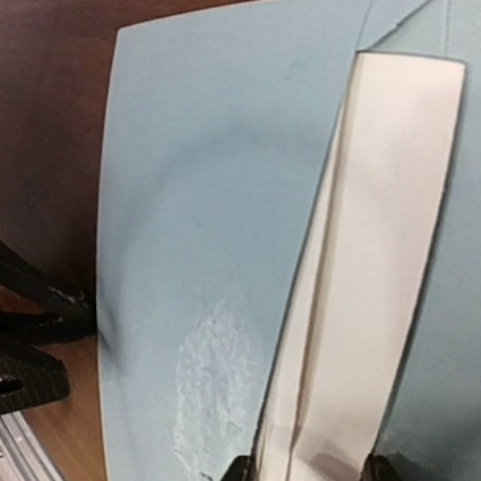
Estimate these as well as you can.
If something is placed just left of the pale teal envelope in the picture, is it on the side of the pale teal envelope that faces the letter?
No
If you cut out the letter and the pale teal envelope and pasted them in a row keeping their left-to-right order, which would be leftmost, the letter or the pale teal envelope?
The pale teal envelope
